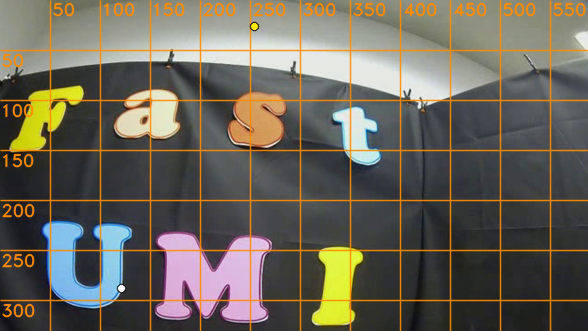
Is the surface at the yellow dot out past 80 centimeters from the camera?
yes
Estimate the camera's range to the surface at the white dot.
around 72.8 centimeters
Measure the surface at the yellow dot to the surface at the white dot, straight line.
around 170.4 centimeters
